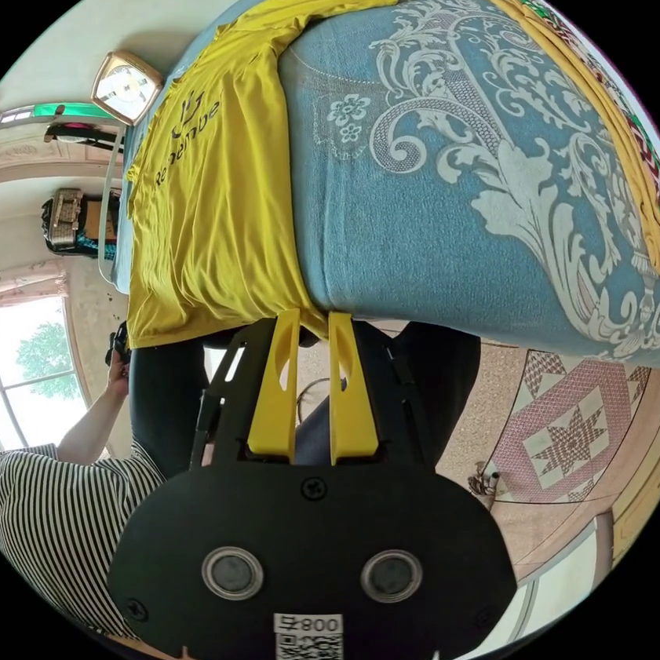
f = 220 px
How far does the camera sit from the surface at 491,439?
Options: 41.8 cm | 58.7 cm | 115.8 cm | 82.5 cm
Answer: 58.7 cm
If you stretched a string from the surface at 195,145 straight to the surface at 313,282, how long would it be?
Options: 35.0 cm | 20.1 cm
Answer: 35.0 cm
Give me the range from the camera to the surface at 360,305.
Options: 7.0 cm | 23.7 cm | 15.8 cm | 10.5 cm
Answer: 15.8 cm
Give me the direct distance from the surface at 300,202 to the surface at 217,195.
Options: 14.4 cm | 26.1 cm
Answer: 14.4 cm
